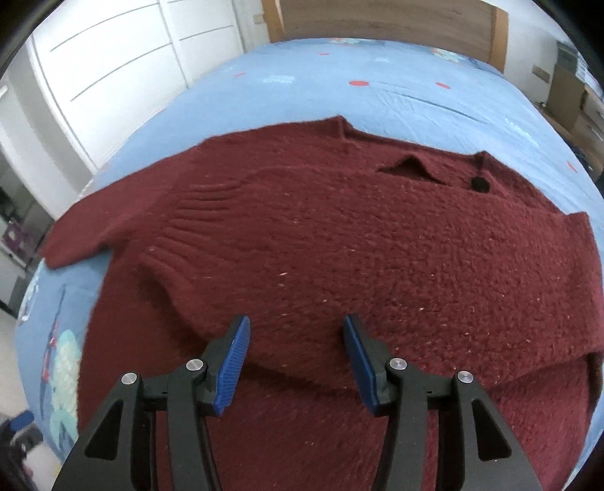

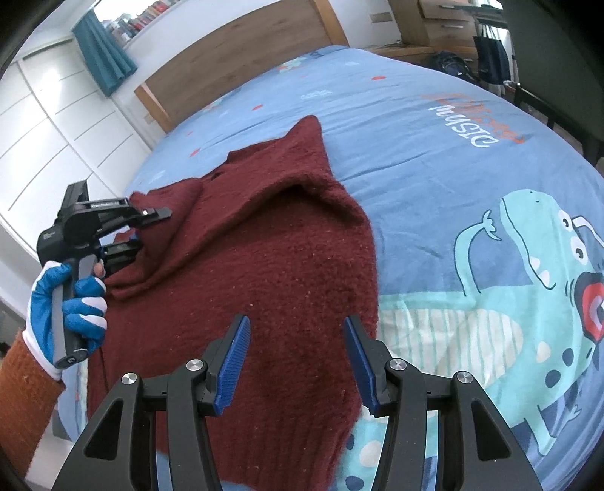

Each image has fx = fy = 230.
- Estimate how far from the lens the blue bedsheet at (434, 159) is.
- 22.3 cm.
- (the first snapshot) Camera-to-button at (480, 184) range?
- 15.6 cm.
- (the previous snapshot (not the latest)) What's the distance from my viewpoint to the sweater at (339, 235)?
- 14.6 cm.
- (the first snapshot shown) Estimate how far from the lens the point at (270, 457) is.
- 9.6 cm.
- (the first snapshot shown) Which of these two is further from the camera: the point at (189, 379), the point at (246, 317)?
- The point at (246, 317).
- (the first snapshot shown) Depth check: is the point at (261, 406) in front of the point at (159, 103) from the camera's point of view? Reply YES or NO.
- YES.
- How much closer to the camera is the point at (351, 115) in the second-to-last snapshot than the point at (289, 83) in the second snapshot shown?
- 42.4 cm.
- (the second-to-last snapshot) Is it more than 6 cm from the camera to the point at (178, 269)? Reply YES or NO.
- YES.
